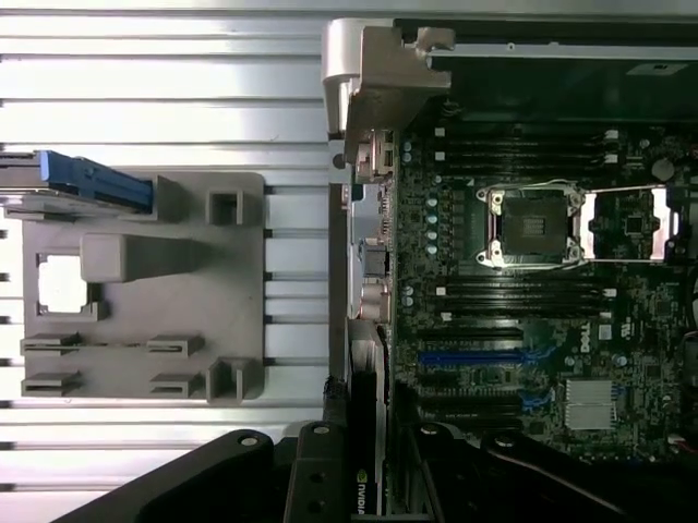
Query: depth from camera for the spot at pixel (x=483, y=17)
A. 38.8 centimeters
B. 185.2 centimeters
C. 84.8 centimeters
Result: A.
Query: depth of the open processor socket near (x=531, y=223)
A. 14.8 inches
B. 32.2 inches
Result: A.
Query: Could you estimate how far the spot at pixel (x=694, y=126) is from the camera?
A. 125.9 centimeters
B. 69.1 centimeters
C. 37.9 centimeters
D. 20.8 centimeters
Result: C.
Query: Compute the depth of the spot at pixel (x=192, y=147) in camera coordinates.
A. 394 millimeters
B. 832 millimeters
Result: A.
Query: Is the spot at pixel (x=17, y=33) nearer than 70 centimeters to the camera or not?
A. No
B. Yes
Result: B.
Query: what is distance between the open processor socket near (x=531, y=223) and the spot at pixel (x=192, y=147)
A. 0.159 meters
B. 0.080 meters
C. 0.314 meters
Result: C.
